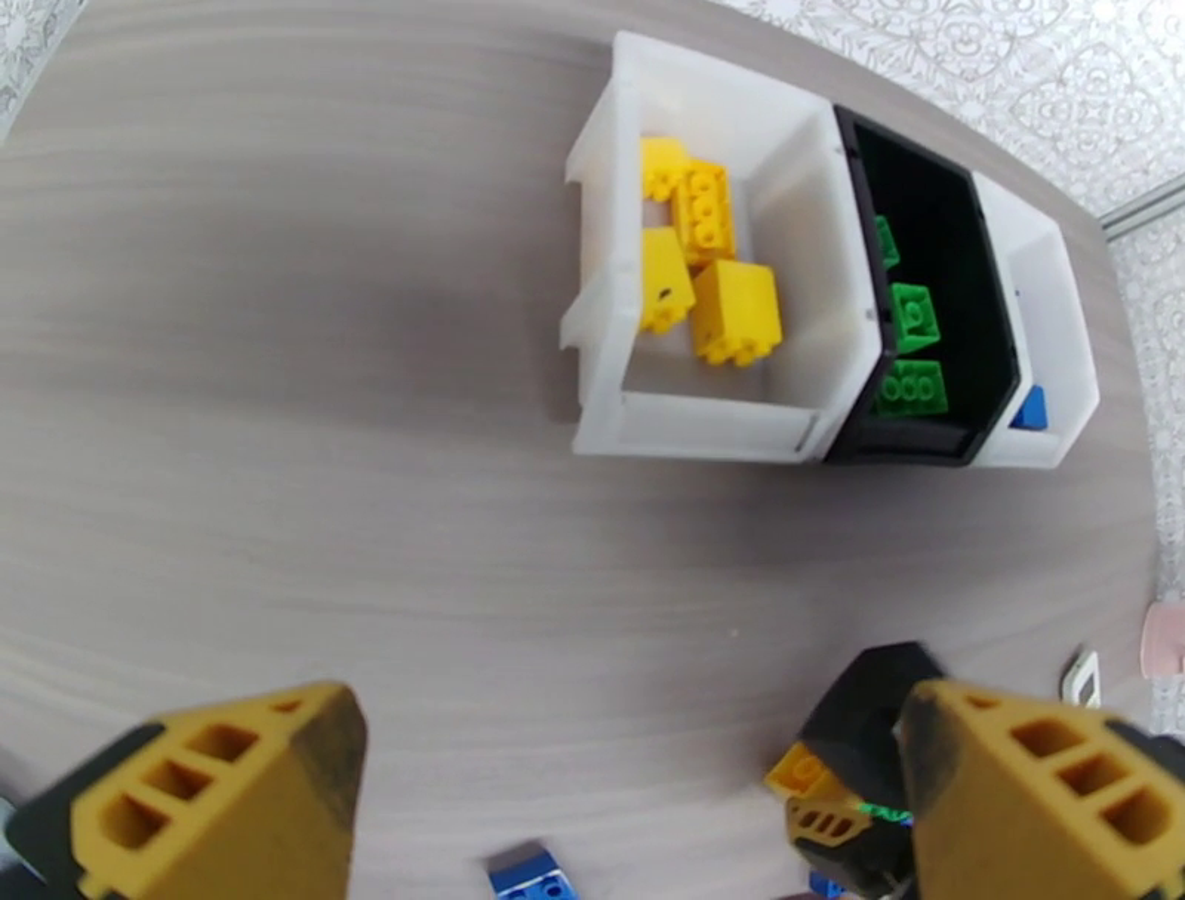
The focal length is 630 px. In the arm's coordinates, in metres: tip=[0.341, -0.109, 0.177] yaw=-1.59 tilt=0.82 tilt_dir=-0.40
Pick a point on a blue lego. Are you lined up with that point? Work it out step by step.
Blue lego: at (536, 880)
Spot straight below the gripper: (469, 645)
Offset right in the image: about 0.024 m
Offset up in the image: about -0.108 m
Image right, in the arm's axes = (cos(yaw), sin(yaw)) = (cos(-1.59), sin(-1.59)) = (-0.019, -1.000)
Image up, in the arm's axes = (-sin(yaw), cos(yaw)) = (1.000, -0.019)
Move = offset right * image right + offset up * image up = 0.024 * (-0.019, -1.000) + (-0.108) * (1.000, -0.019) = (-0.108, -0.022) m
Goal = tip + move = (0.341, -0.109) + (-0.108, -0.022) = (0.233, -0.131) m
Length of the move = sqrt((-0.108)^2 + (-0.022)^2) = 0.110 m
Lined up (within 0.02 m)? 0.110 >= 0.02, so no
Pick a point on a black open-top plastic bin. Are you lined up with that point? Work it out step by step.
Black open-top plastic bin: at (907, 185)
Spot straight below the gripper: (469, 645)
Offset right in the image: about 0.228 m
Offset up in the image: about 0.254 m
Image right, in the arm's axes = (cos(yaw), sin(yaw)) = (cos(-1.59), sin(-1.59)) = (-0.019, -1.000)
Image up, in the arm's axes = (-sin(yaw), cos(yaw)) = (1.000, -0.019)
Move = offset right * image right + offset up * image up = 0.228 * (-0.019, -1.000) + 0.254 * (1.000, -0.019) = (0.250, -0.233) m
Goal = tip + move = (0.341, -0.109) + (0.250, -0.233) = (0.591, -0.342) m
Length of the move = sqrt(0.250^2 + (-0.233)^2) = 0.342 m
Lined up (within 0.02 m)? 0.342 >= 0.02, so no
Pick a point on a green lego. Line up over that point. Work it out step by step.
Green lego: at (911, 388)
Spot straight below the gripper: (469, 645)
Offset right in the image: about 0.233 m
Offset up in the image: about 0.133 m
Image right, in the arm's axes = (cos(yaw), sin(yaw)) = (cos(-1.59), sin(-1.59)) = (-0.019, -1.000)
Image up, in the arm's axes = (-sin(yaw), cos(yaw)) = (1.000, -0.019)
Move = offset right * image right + offset up * image up = 0.233 * (-0.019, -1.000) + 0.133 * (1.000, -0.019) = (0.129, -0.236) m
Goal = tip + move = (0.341, -0.109) + (0.129, -0.236) = (0.470, -0.345) m
Length of the move = sqrt(0.129^2 + (-0.236)^2) = 0.269 m
Lined up already (within 0.02 m)? 0.269 >= 0.02, so no
